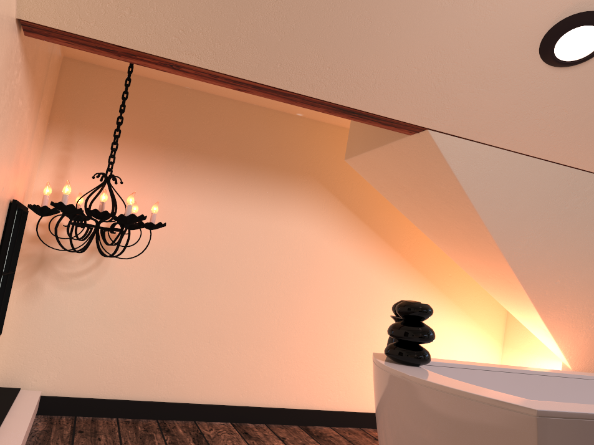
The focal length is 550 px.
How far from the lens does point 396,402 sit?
5.26ft

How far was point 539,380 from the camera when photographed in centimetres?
213

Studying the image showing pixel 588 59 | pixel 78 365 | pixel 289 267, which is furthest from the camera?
pixel 289 267

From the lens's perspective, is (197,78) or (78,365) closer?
(197,78)

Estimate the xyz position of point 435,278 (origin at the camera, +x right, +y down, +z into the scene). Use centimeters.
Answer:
(96, 38, 378)

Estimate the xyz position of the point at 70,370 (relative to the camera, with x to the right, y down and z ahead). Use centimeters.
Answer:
(-122, 80, 297)

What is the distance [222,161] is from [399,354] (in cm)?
193

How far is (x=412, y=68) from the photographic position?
2.00 meters

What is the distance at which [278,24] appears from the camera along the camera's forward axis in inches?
72.0

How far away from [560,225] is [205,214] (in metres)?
1.92

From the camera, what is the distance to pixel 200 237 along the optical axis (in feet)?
10.6

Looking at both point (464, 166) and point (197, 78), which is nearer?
point (197, 78)

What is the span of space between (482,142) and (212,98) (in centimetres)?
169

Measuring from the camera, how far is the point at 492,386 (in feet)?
6.72

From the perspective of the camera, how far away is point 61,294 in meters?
2.97

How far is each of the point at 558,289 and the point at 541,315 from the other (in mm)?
199

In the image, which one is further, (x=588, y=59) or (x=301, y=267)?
(x=301, y=267)

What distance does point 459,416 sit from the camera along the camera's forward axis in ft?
4.56

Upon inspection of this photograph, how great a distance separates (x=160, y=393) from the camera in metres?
3.13

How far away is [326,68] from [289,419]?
2.25 m

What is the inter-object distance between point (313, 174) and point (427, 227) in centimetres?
86

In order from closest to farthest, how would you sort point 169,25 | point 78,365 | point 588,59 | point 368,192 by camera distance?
point 169,25, point 588,59, point 78,365, point 368,192

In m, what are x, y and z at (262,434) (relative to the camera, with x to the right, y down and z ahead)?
(-0.19, 1.20, 3.09)
